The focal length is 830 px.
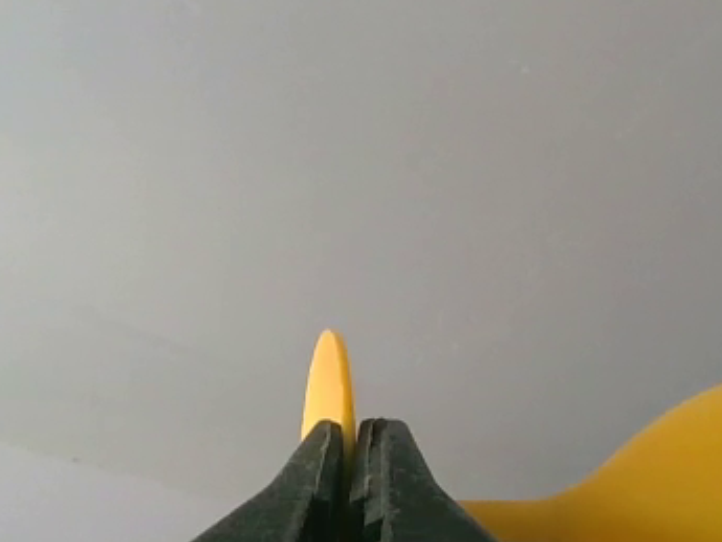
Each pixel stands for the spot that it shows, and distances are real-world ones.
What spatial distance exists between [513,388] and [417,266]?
14.8cm

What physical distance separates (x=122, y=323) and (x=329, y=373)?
1.559 ft

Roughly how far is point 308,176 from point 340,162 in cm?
2.3

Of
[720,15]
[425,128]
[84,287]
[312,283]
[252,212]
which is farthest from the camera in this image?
[84,287]

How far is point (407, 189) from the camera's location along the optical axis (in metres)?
0.392

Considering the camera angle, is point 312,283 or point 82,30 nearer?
point 82,30

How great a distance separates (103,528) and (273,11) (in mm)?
789

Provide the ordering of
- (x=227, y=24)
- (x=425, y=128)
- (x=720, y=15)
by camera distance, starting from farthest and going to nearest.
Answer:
1. (x=425, y=128)
2. (x=227, y=24)
3. (x=720, y=15)

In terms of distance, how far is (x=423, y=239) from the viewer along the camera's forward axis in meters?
0.425

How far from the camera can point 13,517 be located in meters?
0.922

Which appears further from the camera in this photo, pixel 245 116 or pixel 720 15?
pixel 245 116

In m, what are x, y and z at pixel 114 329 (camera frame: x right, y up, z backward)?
(-0.184, -0.044, -0.621)

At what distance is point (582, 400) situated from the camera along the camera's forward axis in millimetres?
539

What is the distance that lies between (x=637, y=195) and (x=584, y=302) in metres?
0.096

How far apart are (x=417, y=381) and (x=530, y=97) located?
297 mm

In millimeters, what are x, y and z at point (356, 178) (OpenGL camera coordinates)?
(-2, 43, -395)

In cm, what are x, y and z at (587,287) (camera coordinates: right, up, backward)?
(11.8, -0.9, -42.6)

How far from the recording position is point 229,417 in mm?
732

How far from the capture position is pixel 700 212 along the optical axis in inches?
13.92

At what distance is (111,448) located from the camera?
0.901 m

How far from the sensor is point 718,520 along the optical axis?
15.3 cm

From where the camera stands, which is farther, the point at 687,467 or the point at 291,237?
the point at 291,237

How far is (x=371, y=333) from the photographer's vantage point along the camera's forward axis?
1.745ft
